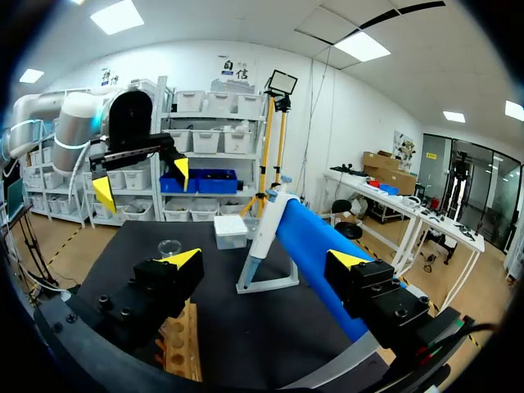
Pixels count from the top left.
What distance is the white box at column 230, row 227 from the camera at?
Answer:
Close to 0.57 metres.
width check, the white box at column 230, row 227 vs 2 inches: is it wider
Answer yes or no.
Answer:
Yes
